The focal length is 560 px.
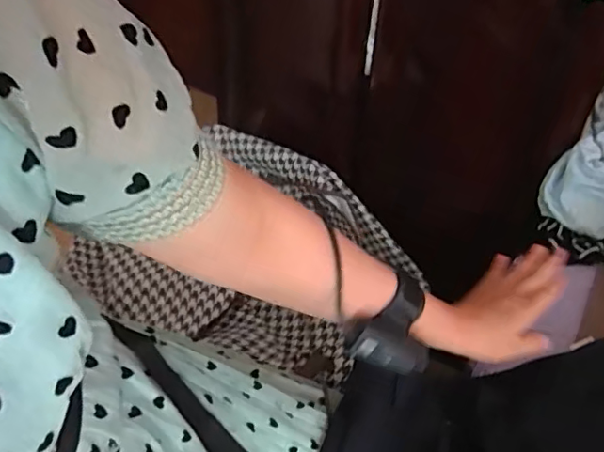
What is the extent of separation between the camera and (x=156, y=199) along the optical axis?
29.8 cm

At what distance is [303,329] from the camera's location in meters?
0.904

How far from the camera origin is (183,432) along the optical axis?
1.461ft

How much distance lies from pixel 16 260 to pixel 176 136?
0.291ft

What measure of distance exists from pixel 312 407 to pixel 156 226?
0.314 m

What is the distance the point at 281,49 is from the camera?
1410 mm

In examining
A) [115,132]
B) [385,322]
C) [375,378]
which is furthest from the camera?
[375,378]

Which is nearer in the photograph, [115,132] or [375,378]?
[115,132]

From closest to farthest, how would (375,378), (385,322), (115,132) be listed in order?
(115,132)
(385,322)
(375,378)

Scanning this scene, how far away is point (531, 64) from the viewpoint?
5.058 ft

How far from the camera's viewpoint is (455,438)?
573 millimetres

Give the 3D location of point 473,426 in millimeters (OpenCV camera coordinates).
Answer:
(190, 221, 578)

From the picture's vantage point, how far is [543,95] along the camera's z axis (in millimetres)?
1575

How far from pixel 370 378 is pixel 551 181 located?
47.3 centimetres

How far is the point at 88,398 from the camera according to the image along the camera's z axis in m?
0.359

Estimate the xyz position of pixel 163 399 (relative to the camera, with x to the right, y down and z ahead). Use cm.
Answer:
(-10.6, 13.8, 44.6)

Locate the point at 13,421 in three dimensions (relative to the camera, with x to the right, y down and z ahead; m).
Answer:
(-0.114, 0.080, 0.237)

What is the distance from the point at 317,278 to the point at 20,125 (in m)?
0.256

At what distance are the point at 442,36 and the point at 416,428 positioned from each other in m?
1.449

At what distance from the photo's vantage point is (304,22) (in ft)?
4.391

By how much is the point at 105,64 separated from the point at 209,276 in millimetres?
212

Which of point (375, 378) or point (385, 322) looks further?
point (375, 378)
